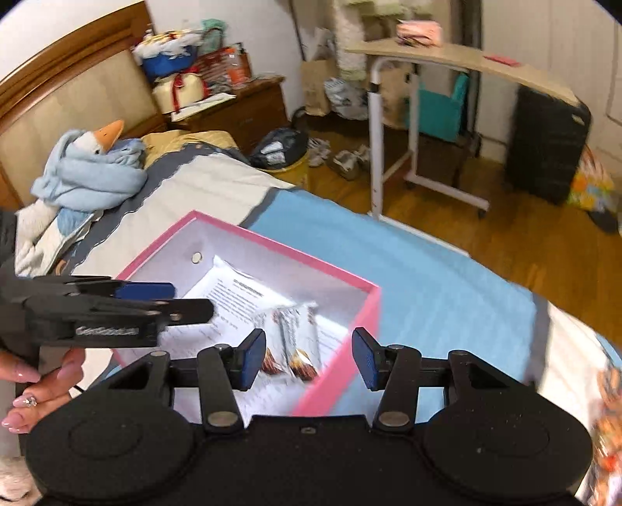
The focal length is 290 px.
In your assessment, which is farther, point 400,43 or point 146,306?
point 400,43

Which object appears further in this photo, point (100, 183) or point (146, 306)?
point (100, 183)

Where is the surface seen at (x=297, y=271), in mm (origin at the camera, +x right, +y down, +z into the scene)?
(-10, 2, 319)

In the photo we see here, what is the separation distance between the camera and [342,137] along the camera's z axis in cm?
148.9

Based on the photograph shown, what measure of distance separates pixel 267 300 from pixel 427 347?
218 millimetres

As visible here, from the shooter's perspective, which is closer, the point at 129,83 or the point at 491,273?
the point at 491,273

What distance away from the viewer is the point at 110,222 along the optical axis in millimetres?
616

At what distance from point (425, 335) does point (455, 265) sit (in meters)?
0.125

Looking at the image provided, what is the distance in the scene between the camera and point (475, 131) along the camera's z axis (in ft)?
3.860

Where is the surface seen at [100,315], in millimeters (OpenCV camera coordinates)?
(-109, 24, 124)

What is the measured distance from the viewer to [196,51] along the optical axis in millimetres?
846

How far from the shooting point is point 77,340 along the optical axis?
0.378 feet

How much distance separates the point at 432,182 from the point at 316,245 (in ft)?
2.941

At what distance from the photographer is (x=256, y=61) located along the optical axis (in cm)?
119.3

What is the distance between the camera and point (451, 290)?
35.4cm

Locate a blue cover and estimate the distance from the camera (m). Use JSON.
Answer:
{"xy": [427, 280], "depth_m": 0.370}

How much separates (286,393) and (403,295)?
19.1 cm

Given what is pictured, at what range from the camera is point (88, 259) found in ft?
1.791
